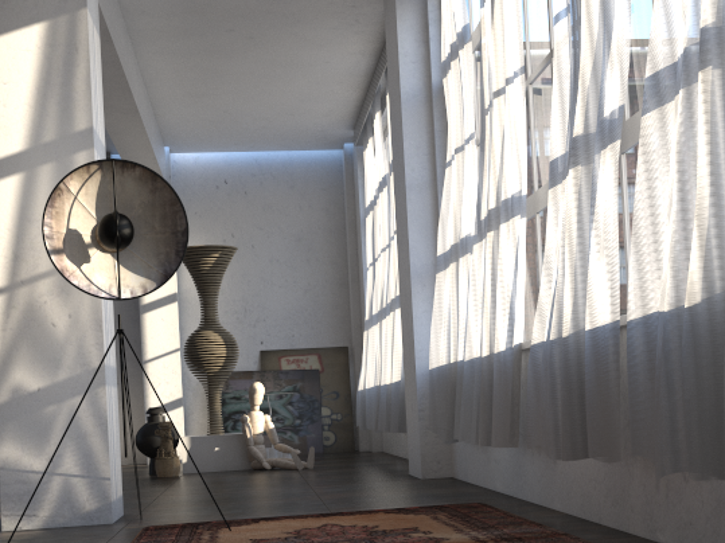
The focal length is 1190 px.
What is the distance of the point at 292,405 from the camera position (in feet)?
50.6

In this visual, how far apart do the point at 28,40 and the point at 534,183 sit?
9.54 ft

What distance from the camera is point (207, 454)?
1205 centimetres

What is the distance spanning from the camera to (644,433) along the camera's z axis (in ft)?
12.3

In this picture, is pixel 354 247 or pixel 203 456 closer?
pixel 203 456

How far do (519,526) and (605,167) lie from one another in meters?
1.65

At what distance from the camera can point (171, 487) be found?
32.0ft

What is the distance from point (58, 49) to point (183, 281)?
8918mm

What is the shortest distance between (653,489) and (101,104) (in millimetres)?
4385

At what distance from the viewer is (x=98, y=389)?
21.9 feet

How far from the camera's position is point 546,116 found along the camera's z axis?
622 cm

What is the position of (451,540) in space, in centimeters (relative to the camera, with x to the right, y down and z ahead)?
(36, 108, 471)

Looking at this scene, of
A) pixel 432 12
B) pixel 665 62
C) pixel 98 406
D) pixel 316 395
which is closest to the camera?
pixel 665 62

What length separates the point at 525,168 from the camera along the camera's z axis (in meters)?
6.41

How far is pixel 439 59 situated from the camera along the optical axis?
30.0 feet

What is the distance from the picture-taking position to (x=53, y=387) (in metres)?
6.66

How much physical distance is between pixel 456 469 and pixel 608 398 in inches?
178

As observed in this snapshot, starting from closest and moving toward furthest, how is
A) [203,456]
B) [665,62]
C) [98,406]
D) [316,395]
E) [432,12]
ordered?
[665,62]
[98,406]
[432,12]
[203,456]
[316,395]

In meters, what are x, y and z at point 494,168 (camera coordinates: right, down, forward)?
(0.71, -0.55, 6.48)

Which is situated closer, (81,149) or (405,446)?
(81,149)

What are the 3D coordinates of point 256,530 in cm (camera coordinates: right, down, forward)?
(-51, 124, 566)

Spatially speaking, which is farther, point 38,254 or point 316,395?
point 316,395

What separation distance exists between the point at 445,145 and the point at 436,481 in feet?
8.32
